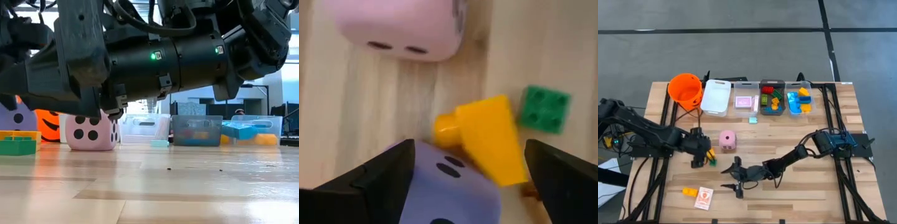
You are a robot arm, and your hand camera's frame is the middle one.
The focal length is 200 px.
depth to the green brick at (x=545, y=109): 145 mm.
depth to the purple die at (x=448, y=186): 99 mm.
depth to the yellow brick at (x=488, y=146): 140 mm.
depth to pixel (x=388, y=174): 73 mm.
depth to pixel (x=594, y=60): 162 mm.
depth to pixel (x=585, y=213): 64 mm.
